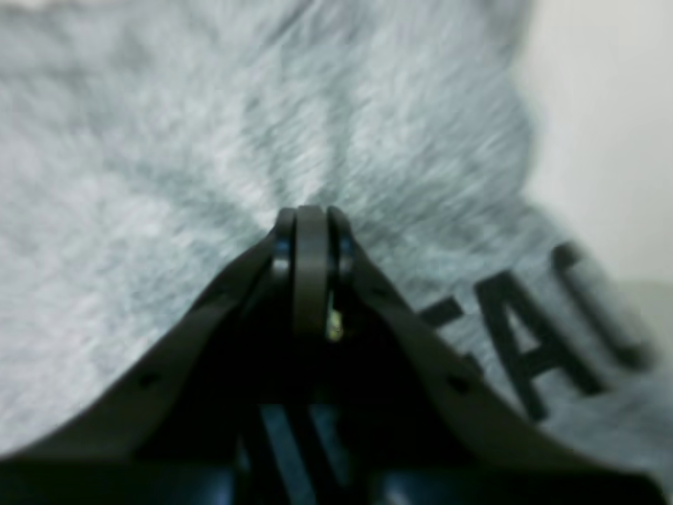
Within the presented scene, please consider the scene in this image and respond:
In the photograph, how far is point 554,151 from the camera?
0.130 metres

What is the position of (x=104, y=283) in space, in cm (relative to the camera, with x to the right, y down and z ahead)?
(-9.3, 1.2, 14.6)

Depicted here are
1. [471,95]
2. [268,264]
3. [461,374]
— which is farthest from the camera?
[471,95]

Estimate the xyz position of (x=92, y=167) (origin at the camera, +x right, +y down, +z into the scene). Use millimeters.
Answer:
(-102, -36, 153)

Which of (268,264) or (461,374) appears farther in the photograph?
(268,264)

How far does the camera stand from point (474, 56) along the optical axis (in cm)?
13.9

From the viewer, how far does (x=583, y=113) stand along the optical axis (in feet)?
0.424

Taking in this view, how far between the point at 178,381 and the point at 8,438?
0.141 meters

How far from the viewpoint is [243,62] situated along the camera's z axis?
0.151 m

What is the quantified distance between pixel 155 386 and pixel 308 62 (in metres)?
0.132

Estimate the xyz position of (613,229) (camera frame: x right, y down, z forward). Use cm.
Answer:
(8.5, -0.7, 12.3)

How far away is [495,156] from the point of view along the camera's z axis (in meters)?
0.134

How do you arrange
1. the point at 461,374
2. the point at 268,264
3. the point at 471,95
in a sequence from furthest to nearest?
the point at 471,95 > the point at 268,264 > the point at 461,374

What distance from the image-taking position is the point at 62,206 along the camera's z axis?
15.2 centimetres

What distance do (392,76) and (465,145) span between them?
3.8 centimetres

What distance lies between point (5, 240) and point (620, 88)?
0.239 m

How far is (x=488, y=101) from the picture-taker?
13.6 centimetres

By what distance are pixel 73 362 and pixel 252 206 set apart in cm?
9.3

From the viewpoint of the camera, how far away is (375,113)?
143mm

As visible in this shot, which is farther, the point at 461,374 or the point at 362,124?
the point at 362,124

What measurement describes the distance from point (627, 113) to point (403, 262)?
0.278 ft

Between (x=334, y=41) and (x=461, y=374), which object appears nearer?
(x=461, y=374)

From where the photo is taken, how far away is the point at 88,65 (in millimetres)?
160
